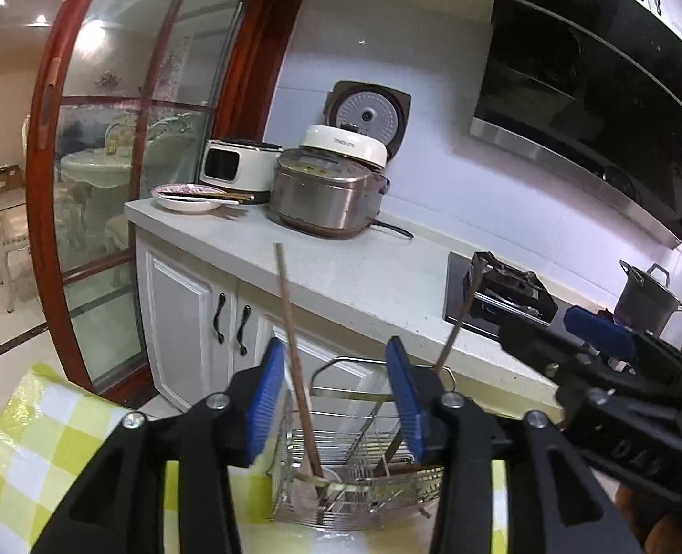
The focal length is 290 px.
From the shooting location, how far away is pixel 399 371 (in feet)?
0.33

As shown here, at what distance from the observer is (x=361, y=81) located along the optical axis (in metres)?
0.83

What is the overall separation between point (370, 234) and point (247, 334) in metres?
0.43

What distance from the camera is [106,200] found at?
2.093 ft

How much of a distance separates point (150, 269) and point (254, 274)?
38.2 cm

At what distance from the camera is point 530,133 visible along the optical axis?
24.17 inches

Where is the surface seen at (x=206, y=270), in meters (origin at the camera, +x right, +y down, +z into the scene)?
(-0.269, -0.013, 0.550)

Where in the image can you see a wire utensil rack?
[361,446]

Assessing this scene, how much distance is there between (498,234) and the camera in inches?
33.15

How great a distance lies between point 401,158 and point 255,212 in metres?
0.49

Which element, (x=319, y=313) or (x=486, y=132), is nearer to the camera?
(x=319, y=313)

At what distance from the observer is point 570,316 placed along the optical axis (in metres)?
0.15

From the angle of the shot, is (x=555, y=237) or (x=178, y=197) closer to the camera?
(x=178, y=197)

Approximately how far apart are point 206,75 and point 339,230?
0.76 m

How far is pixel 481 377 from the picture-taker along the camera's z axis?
38.4 centimetres

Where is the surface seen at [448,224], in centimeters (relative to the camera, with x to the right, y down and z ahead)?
(34.7, -16.8, 89.3)

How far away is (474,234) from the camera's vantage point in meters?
0.87

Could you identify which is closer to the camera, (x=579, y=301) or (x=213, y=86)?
(x=579, y=301)
